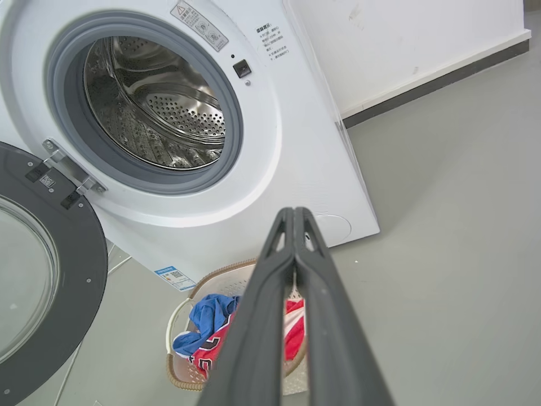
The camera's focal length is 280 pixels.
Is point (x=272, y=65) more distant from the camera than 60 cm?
No
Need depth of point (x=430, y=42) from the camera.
88.2 cm
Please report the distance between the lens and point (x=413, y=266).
58.2 cm
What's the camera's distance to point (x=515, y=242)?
50.5 cm
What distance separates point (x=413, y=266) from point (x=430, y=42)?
77.8 cm
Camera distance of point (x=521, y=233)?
51.0 cm
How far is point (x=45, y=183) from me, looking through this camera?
54.2 cm
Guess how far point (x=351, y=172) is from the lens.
53.5 cm
